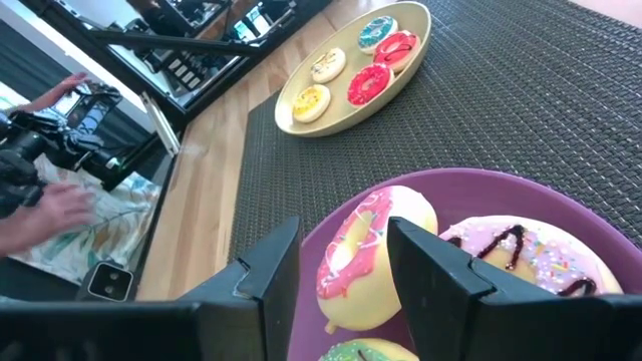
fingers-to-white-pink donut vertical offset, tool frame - Down 20 mm
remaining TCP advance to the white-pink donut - 19 mm
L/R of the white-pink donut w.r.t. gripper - Right
